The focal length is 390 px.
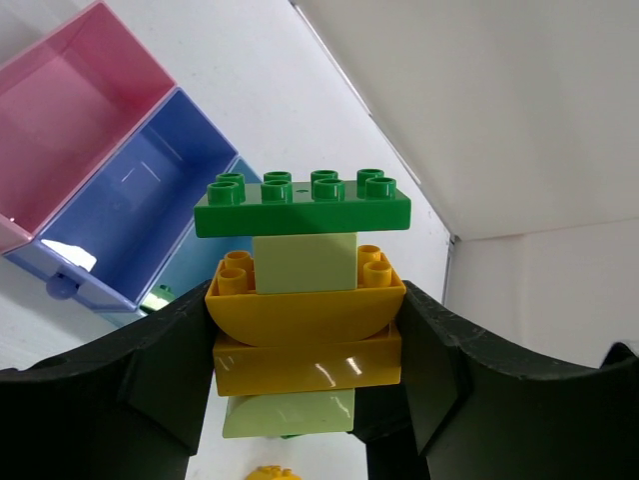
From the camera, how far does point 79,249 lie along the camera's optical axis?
30.6cm

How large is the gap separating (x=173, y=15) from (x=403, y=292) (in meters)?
0.42

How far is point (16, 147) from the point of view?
28.2 centimetres

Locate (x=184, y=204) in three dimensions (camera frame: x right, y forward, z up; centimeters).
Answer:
(-12.2, 34.3, 3.6)

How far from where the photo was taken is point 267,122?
49.2cm

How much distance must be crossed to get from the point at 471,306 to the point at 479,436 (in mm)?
870

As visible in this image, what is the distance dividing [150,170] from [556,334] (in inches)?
29.57

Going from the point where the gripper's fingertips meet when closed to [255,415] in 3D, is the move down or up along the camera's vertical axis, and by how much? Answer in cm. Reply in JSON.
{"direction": "down", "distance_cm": 4.3}

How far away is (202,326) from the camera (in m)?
0.12

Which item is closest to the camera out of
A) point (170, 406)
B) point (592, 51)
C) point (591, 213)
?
point (170, 406)

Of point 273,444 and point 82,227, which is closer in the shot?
point 82,227

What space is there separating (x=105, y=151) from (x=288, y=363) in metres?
0.24

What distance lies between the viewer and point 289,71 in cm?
53.8

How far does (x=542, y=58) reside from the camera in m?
0.56

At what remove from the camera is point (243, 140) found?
45.7cm

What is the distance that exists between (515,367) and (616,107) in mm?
712

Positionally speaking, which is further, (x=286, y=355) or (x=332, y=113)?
(x=332, y=113)

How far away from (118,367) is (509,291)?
2.921ft

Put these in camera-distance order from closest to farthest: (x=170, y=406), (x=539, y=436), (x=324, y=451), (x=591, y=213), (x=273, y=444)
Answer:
1. (x=539, y=436)
2. (x=170, y=406)
3. (x=273, y=444)
4. (x=324, y=451)
5. (x=591, y=213)

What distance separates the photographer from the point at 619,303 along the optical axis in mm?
701

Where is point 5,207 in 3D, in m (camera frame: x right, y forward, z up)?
(-0.224, 0.273, 0.027)

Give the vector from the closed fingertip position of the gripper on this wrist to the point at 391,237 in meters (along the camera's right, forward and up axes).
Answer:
(0.130, 0.551, 0.031)

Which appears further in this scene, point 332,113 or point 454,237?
point 454,237

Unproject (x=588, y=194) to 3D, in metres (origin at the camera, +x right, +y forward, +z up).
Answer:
(0.514, 0.747, 0.099)

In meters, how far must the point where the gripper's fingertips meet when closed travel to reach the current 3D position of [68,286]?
0.20

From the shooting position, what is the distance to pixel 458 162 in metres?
0.77

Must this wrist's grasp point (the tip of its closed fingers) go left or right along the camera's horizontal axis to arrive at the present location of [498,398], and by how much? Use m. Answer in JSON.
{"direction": "right", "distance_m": 0.032}
